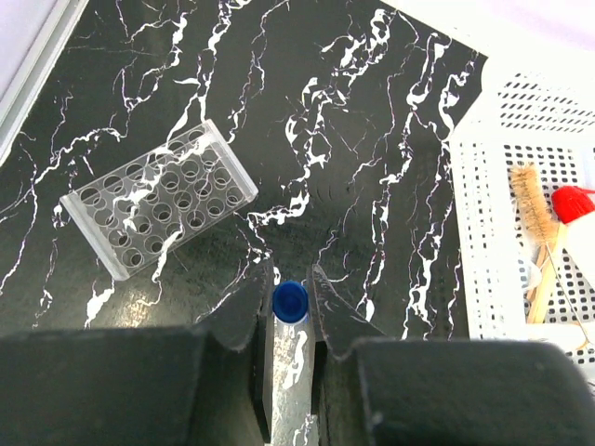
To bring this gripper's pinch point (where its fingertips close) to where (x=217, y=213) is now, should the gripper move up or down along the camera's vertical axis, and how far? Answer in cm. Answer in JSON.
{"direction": "up", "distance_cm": 3.1}

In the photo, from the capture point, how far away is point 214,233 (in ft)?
1.076

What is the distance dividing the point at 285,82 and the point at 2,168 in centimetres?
26.1

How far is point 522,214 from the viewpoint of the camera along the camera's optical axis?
402mm

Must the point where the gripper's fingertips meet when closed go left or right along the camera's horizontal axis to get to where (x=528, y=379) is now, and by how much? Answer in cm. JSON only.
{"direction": "right", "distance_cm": 2.3}

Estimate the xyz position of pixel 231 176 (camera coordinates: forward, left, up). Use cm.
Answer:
(33.4, 6.2, 4.6)

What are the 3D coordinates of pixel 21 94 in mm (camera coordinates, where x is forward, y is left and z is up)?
(304, 235, 112)

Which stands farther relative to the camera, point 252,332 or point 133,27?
point 133,27

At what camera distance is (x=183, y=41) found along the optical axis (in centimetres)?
34.7

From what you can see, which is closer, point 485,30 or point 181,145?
point 181,145

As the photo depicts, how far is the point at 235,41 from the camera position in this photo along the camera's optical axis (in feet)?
1.183

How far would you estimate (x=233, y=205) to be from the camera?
1.089 feet

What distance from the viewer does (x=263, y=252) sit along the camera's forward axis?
0.337m

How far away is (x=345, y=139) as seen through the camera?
375 mm

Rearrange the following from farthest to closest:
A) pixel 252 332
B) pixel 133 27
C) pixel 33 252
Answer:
pixel 133 27 → pixel 33 252 → pixel 252 332

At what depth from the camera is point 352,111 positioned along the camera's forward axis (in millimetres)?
382

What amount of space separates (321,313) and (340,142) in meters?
0.297

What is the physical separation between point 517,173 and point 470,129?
0.091 meters

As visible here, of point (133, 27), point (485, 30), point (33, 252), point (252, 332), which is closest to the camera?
point (252, 332)

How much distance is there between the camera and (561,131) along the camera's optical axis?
426 mm

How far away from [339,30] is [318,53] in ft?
0.133

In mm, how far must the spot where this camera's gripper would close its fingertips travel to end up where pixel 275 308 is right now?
27

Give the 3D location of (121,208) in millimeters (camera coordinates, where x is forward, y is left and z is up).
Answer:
(309, 152, 15)

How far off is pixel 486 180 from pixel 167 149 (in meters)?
0.290

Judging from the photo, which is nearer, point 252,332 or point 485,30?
point 252,332

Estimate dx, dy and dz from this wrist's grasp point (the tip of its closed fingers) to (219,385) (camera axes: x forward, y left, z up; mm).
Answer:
(-100, 9, -3)

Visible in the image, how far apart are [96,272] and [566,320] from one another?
18.96 inches
